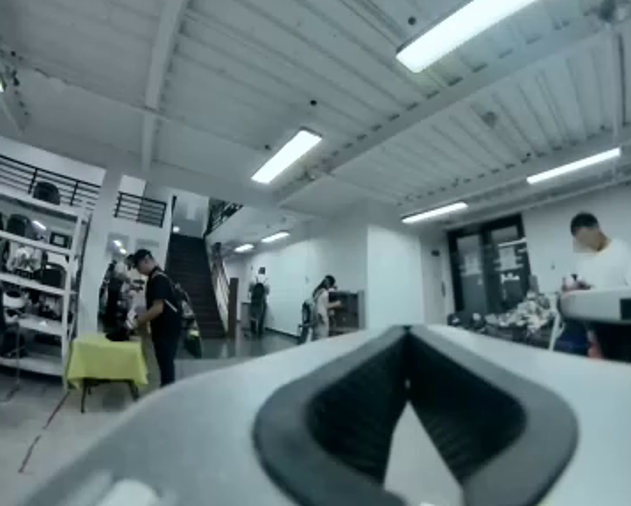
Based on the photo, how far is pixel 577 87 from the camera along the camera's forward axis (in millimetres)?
1401

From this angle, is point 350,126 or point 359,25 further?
point 350,126

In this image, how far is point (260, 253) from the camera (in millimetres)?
7198

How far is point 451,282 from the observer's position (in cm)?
546.3

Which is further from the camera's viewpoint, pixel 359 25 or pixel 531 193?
pixel 531 193

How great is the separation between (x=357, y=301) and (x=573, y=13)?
450.4cm

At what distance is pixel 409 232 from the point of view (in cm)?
510.8

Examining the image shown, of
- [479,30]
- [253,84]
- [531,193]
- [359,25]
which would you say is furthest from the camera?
[531,193]

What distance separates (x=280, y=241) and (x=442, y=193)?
413.9 cm

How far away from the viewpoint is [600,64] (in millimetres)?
1065

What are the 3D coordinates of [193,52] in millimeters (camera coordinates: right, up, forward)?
(-1105, 1545, 1820)

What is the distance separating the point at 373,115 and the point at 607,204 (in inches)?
180.66

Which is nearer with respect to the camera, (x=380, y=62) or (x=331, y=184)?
(x=380, y=62)

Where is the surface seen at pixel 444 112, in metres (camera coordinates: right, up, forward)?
(1.091, 1.228, 1.918)

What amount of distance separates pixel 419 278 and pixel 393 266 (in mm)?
764

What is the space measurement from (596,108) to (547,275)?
3.418 meters

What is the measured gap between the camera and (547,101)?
170.2cm

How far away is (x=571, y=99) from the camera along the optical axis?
61.75 inches

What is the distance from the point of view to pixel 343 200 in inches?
192.08

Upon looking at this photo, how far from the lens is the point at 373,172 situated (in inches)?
145.63

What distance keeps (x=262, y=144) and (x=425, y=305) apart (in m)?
4.174

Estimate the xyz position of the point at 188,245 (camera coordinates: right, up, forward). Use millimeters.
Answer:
(-3088, 121, 6589)

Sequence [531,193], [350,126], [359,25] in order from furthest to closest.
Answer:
[531,193] > [350,126] > [359,25]
